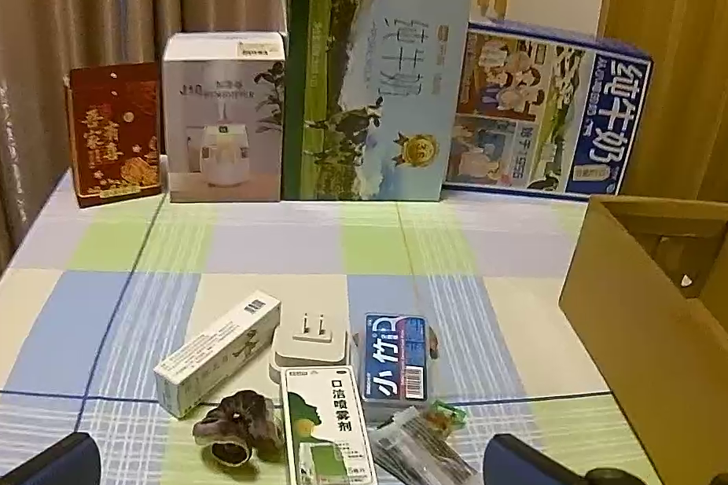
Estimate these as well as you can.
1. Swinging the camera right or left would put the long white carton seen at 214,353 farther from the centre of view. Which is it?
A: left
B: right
B
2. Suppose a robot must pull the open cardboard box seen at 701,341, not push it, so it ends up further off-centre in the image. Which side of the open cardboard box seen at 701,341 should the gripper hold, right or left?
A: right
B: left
A
